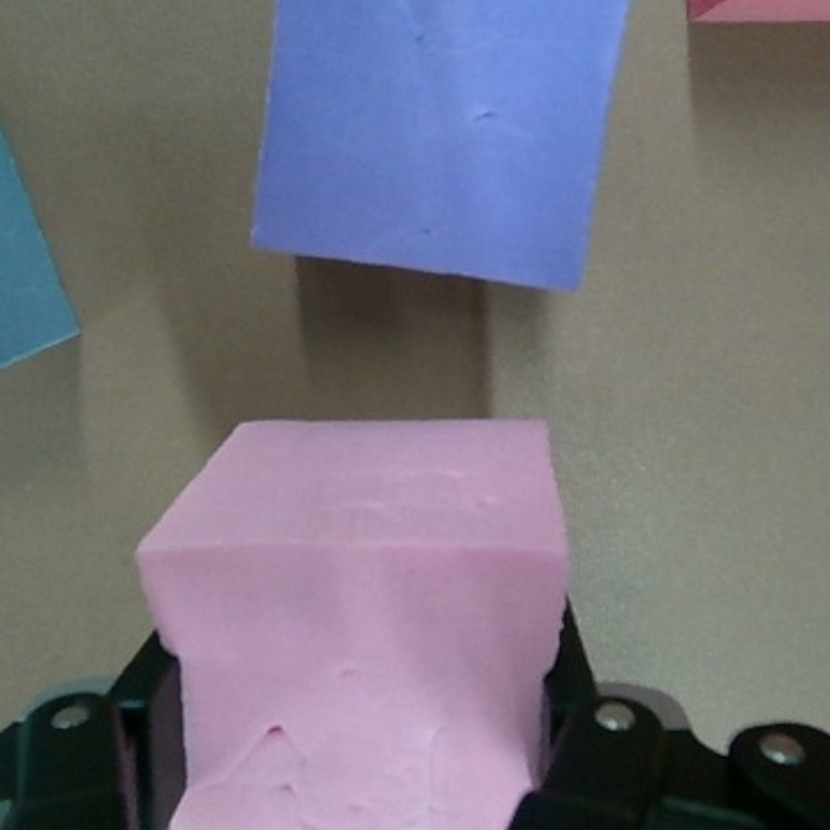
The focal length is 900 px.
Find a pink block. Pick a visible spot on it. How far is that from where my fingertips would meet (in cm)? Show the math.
Where the fingertips would meet: at (371, 667), depth ≈ 16.4 cm
Pink block: at (357, 579), depth ≈ 12.3 cm
Ahead = object depth - fingertip depth = 12.3 - 16.4 = -4.1 cm
Right of the fingertips ≈ 0.1 cm
Down from the fingertips ≈ -2.8 cm
Total distance = sqrt(ahead^2 + right^2 + down^2) = sqrt((-4.1)^2 + 0.1^2 + (-2.8)^2) = 5.0 cm
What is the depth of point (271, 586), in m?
0.12
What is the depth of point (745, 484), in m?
0.23
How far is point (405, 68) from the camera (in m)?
0.15
